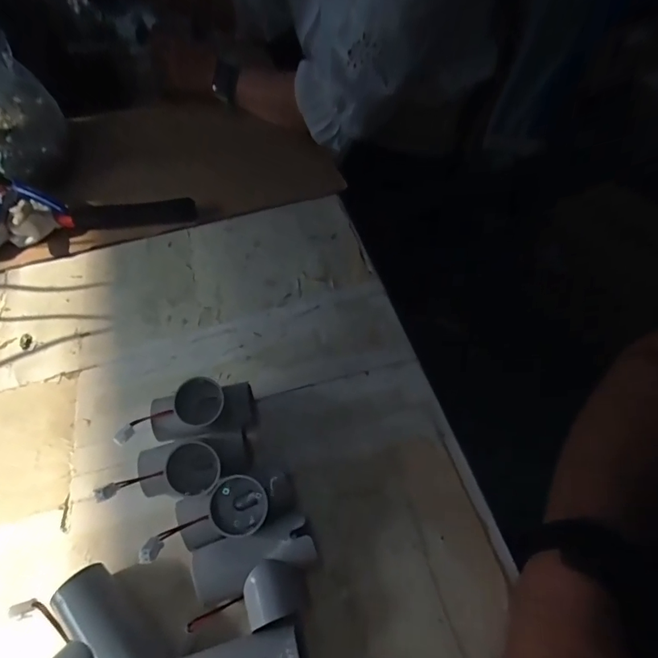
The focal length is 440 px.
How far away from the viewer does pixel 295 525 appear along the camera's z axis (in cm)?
27.6

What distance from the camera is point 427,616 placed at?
0.272 metres

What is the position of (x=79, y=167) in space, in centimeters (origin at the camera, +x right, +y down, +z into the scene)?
(-33.3, -21.6, 58.8)

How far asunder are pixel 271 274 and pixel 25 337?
0.239 m

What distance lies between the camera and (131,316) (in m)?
0.434

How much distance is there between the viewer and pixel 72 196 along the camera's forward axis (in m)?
0.567

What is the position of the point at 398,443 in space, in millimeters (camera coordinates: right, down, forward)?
(54, 88, 337)

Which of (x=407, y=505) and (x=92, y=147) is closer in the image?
(x=407, y=505)

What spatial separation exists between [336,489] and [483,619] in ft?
0.391

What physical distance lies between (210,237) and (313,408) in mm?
246

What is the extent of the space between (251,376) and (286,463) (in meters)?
0.084

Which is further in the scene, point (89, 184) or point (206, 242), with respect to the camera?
point (89, 184)

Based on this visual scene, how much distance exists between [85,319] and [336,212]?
0.288m

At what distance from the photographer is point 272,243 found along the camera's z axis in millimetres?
486

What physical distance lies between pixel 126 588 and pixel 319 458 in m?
0.148

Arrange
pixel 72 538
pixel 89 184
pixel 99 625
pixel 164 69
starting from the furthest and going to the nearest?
pixel 164 69 → pixel 89 184 → pixel 72 538 → pixel 99 625

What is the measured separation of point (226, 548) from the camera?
0.881ft

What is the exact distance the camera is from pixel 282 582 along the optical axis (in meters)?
0.260

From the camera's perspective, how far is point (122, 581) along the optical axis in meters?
0.280

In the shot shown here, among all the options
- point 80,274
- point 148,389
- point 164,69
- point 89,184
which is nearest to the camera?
point 148,389

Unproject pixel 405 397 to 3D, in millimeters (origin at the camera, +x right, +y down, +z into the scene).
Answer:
(63, 56, 363)

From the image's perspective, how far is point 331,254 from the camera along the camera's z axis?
47.0 centimetres

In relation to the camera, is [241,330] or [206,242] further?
[206,242]
